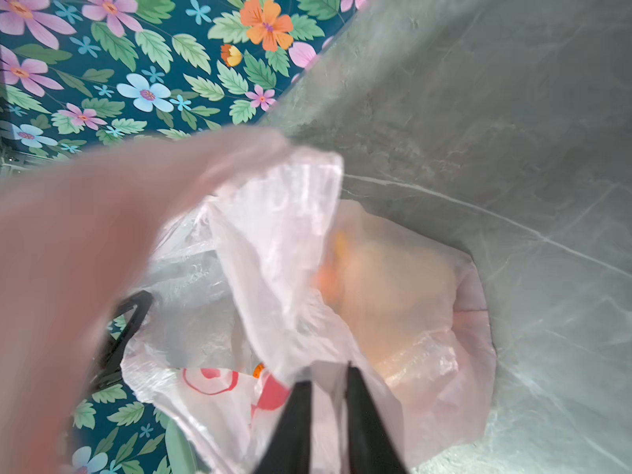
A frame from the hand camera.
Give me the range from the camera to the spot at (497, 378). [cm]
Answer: 20.3 cm.
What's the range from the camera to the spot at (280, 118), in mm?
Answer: 480 mm.
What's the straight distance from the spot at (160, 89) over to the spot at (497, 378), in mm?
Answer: 630 mm.
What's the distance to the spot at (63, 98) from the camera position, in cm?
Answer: 49.7 cm.
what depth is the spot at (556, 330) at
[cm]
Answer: 18.0 cm.
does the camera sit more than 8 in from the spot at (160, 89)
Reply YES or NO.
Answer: YES.
